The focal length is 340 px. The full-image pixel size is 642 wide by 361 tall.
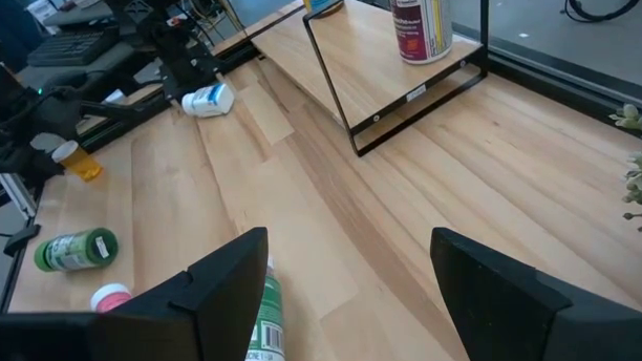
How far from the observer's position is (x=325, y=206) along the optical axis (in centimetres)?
39.2

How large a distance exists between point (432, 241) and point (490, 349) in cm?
3.6

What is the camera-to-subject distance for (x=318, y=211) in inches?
15.38

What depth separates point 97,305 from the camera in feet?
1.191

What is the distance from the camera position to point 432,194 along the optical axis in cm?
35.2

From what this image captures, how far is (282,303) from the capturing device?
32.7 cm

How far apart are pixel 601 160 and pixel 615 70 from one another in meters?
1.588

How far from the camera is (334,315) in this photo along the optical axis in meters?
0.306

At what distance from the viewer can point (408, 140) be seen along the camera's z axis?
41.4cm

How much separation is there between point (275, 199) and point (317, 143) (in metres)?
0.102

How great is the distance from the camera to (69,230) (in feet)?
1.781

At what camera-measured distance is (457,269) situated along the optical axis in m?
0.089

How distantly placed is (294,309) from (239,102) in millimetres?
418

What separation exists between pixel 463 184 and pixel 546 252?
97mm

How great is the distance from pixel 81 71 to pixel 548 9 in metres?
2.256

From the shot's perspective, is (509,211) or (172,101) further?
(172,101)

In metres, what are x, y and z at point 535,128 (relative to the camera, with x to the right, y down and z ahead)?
(0.229, -0.056, 0.360)

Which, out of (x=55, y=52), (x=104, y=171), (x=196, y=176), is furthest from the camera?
(x=55, y=52)

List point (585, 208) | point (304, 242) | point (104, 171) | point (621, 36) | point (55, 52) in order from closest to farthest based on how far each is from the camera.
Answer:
1. point (585, 208)
2. point (304, 242)
3. point (104, 171)
4. point (55, 52)
5. point (621, 36)

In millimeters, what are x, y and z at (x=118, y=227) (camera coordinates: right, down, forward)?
(-301, 69, 502)

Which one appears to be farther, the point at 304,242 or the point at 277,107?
the point at 277,107

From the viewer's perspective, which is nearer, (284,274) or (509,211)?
(509,211)

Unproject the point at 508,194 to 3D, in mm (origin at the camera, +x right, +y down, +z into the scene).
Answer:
(179, 14, 323)
